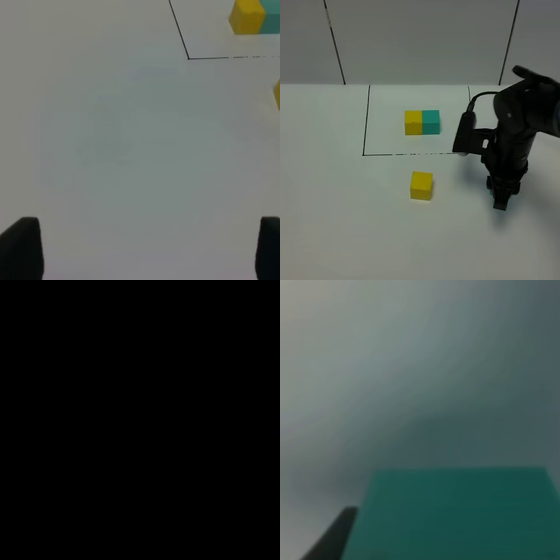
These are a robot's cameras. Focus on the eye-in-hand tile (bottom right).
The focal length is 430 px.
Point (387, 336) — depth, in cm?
The range from the camera to point (387, 336) is 16.0 centimetres.
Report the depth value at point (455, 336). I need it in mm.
Along the camera's viewing axis, point (455, 336) is 162 millimetres out.
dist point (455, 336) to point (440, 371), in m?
Point (440, 371) lies at a distance from point (455, 336) of about 0.015 metres.
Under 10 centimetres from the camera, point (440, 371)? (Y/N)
N
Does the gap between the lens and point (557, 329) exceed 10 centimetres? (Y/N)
Y
